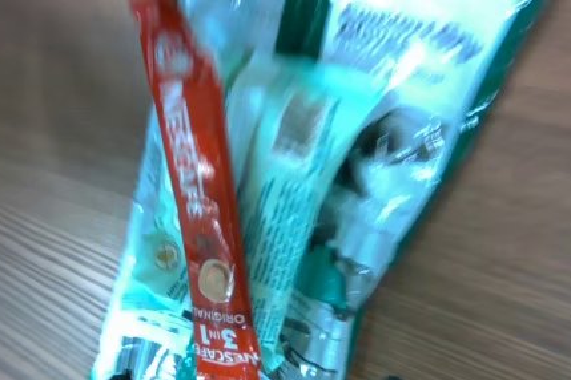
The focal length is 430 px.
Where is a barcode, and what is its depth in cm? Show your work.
Pixel: (304, 118)
Edge pixels: (290, 157), (310, 99)
Apparent size = √((310 - 290)² + (157 - 99)²) = 61 px
Physical size ≈ 2.2 cm
Distance from the camera = focal length · physical size / apparent size = 430 · 2.2 / 61 = 15.5 cm
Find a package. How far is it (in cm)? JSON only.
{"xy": [362, 79], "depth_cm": 15.5}
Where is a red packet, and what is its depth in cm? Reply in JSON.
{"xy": [179, 64], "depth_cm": 14.4}
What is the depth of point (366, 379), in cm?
19.7
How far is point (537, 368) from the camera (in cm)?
16.7
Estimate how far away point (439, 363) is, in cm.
18.2
